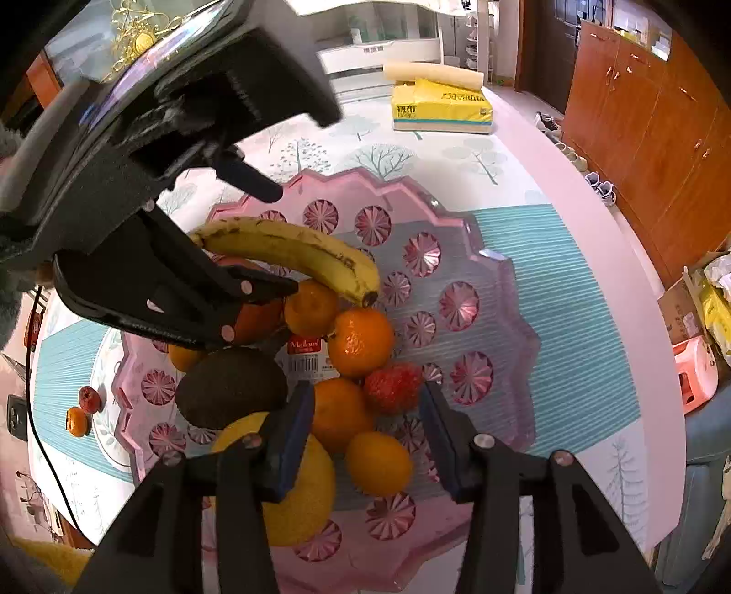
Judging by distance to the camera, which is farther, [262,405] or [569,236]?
[569,236]

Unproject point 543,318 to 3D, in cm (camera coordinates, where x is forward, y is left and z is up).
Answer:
(18.6, -13.8, -0.3)

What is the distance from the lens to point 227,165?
136mm

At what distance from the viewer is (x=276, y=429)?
83mm

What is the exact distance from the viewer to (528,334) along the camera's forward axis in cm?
11.6

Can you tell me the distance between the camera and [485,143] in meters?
0.289

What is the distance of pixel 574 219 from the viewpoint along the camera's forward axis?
22.2 centimetres

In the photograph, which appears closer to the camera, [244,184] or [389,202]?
[244,184]

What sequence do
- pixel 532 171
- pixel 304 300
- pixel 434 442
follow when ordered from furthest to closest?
pixel 532 171
pixel 304 300
pixel 434 442

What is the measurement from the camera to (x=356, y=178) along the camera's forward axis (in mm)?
183

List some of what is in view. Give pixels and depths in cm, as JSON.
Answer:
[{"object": "small orange", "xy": [379, 464], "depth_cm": 11.6}, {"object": "pink scalloped fruit plate", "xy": [494, 320], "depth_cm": 13.4}, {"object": "avocado", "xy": [229, 386], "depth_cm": 14.5}, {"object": "strawberry", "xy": [393, 382], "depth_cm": 14.1}, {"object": "spotted banana", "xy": [293, 249], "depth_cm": 17.7}, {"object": "yellow tissue pack", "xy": [441, 108], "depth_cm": 27.5}]

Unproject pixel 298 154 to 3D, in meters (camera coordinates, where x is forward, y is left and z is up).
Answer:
(0.328, 0.093, 0.218)

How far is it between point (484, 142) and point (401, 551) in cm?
40.8

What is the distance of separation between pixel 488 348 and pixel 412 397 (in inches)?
1.84

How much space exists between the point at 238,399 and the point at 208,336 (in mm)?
58

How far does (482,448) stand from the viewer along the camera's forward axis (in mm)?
73

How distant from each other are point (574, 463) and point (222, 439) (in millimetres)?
146

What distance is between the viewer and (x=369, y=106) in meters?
0.370
